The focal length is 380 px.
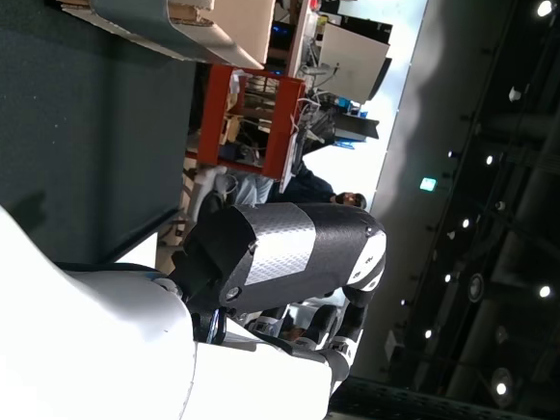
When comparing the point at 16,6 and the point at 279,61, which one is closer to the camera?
the point at 16,6

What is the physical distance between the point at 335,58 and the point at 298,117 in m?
0.533

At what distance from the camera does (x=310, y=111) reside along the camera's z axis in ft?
6.203

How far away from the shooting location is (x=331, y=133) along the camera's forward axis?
6.538ft

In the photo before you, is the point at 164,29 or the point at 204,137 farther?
the point at 204,137

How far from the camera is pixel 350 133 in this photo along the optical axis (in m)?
2.065

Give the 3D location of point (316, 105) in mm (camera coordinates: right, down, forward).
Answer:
(181, -513, 1875)

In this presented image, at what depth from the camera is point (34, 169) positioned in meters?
0.245

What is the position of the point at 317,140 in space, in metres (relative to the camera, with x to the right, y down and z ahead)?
(0.189, -0.351, 1.917)

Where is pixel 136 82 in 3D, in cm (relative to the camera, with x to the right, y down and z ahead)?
(-13.3, -11.9, 35.6)

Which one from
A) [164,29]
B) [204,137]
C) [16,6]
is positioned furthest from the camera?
[204,137]

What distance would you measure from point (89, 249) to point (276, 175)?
127.5 cm

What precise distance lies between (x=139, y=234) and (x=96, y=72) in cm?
19.1

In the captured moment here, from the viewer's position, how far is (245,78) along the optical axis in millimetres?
1755

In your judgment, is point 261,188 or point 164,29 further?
point 261,188

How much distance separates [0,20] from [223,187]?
1755 mm

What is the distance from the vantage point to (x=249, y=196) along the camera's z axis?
203.6 centimetres

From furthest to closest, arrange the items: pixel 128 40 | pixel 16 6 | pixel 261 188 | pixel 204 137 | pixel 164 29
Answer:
pixel 261 188, pixel 204 137, pixel 128 40, pixel 164 29, pixel 16 6

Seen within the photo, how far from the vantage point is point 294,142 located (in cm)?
167.6

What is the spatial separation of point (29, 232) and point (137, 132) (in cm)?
15.9

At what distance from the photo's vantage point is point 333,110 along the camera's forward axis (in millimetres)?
2134

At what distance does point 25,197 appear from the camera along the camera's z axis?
0.242 m

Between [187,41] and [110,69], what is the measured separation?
6.7 centimetres
